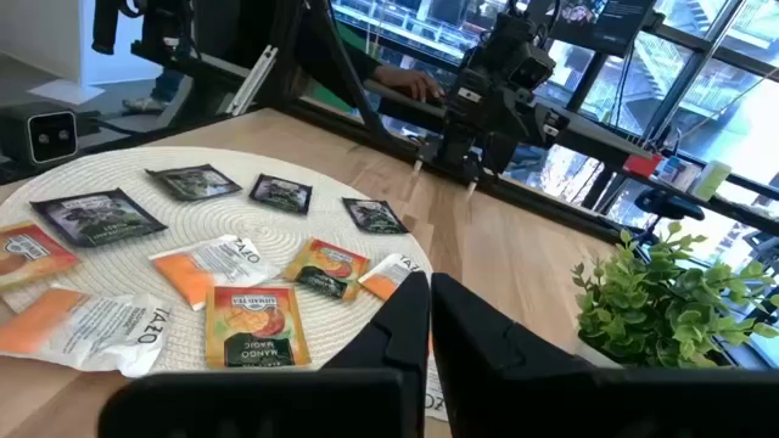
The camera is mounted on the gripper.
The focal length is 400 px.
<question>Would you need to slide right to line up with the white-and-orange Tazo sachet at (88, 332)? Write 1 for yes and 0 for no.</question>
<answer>0</answer>
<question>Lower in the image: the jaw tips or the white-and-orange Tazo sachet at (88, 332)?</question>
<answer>the white-and-orange Tazo sachet at (88, 332)</answer>
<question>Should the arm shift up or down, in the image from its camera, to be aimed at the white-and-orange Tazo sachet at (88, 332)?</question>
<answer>down</answer>
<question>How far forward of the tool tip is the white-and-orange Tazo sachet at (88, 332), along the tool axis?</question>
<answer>approximately 0.091 metres</answer>
